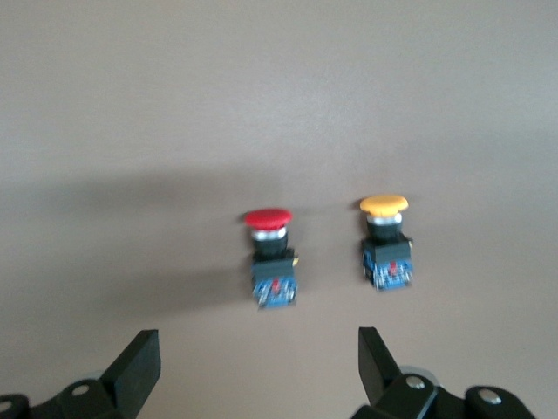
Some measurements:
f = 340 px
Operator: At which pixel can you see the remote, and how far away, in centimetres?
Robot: There isn't a remote in this view.
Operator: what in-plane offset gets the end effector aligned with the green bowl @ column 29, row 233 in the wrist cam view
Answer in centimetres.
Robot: I can't see the green bowl here.
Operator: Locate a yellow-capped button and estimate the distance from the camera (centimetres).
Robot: column 384, row 240, 28.0 centimetres
